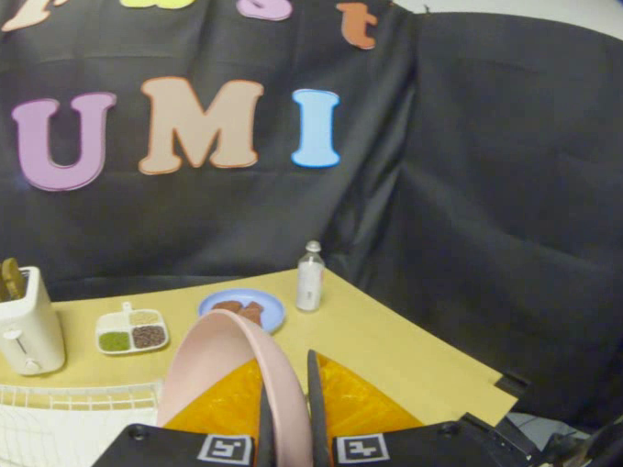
Input: For the log: distance between the point at (x=509, y=57) and the small bottle located at (x=309, y=275)? Reply in plain English.
Output: I'd say 1119 millimeters.
Input: Where in the image do you see a wooden table, and how far from the camera (in millimeters)?
Output: (x=400, y=356), 562 millimeters
Input: Estimate depth: the blue plate. Reply in plain English.
Output: Maybe 681 millimeters.
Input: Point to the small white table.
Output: There isn't a small white table in this view.
Input: Of the two, the point at (x=542, y=150) and the point at (x=207, y=399), which one is farther back? Reply in plain English.
Output: The point at (x=542, y=150).
